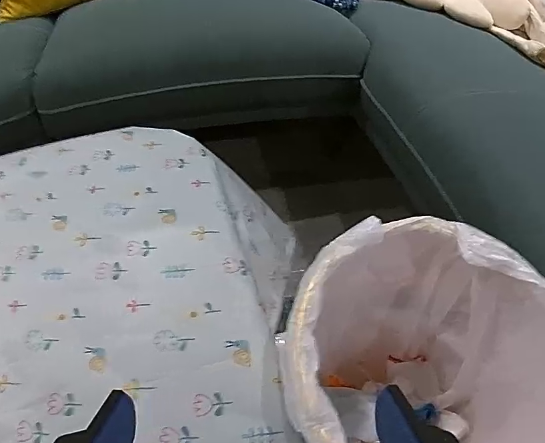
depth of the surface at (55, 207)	13.3 in
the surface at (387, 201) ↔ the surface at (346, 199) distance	4.5 in
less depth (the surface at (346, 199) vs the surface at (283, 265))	the surface at (283, 265)
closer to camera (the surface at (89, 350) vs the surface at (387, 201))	the surface at (89, 350)
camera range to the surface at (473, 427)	14.0 in
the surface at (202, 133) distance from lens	45.1 in
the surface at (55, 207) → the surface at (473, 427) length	18.6 in
